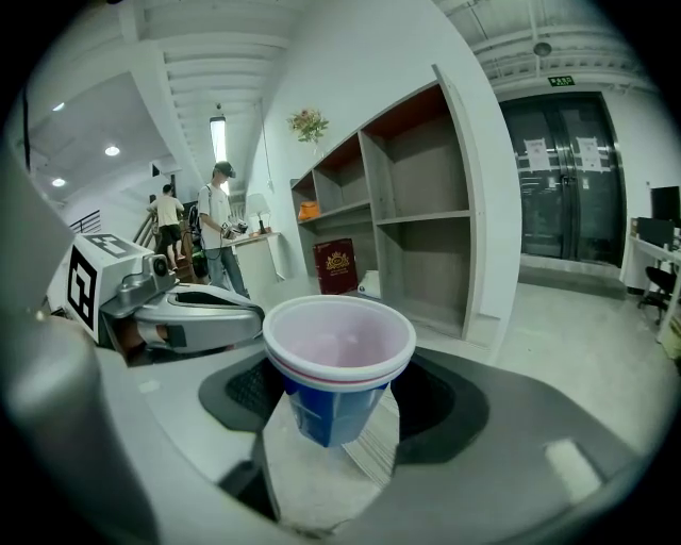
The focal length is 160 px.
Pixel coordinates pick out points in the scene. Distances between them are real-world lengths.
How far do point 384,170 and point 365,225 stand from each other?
9.75 inches

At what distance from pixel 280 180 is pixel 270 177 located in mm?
402

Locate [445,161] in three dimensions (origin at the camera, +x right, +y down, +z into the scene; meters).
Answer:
(0.277, -0.288, 0.335)

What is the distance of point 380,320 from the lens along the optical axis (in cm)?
9.1

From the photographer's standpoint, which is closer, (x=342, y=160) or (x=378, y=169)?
(x=378, y=169)

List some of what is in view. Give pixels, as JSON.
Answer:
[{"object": "cup", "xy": [338, 357]}]

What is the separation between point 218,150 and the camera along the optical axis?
1.770m

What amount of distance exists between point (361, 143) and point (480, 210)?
0.355 m

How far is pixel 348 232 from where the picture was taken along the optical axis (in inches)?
30.00

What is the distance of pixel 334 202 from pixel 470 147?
1.864 ft

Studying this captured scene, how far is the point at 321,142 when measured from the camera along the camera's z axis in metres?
0.689

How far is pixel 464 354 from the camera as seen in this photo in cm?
26.4

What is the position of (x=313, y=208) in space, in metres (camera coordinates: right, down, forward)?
(-0.143, -0.318, 0.795)

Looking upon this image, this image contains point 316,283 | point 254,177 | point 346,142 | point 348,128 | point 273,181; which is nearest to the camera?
point 346,142

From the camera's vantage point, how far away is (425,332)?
14.25 inches

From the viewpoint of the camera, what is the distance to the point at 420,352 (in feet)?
0.220

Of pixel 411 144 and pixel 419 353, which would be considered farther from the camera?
pixel 411 144

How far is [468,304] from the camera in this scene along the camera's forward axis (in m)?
0.290
